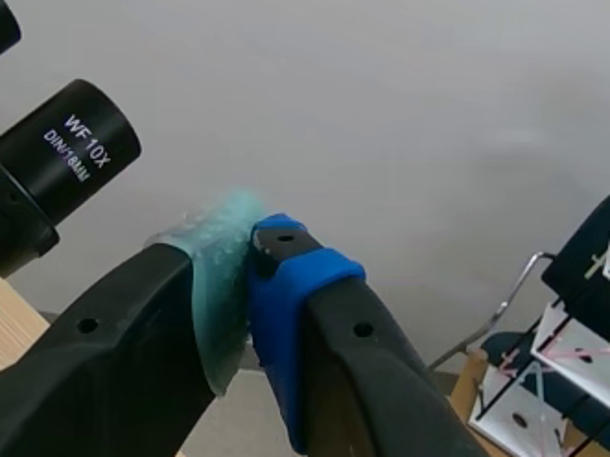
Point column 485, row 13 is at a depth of 1.14 metres.
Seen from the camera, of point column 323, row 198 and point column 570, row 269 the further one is point column 323, row 198.
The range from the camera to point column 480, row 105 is 1.25 metres.
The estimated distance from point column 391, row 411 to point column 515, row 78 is 1.22 metres.
